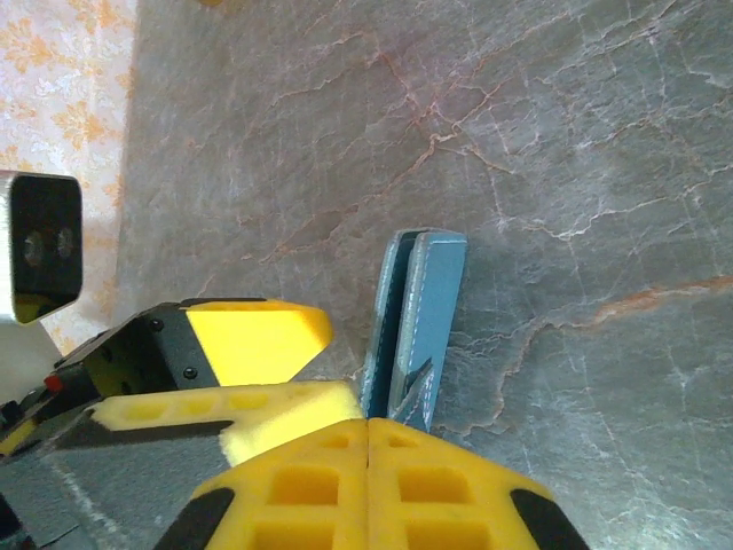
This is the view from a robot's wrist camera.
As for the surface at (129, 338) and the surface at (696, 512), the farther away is the surface at (129, 338).
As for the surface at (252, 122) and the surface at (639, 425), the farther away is the surface at (252, 122).
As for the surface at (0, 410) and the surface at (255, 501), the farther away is the surface at (0, 410).
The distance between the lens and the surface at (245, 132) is 32 cm.
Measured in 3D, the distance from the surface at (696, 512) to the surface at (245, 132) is 32 cm.
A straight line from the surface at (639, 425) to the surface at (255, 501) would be 13 cm long.
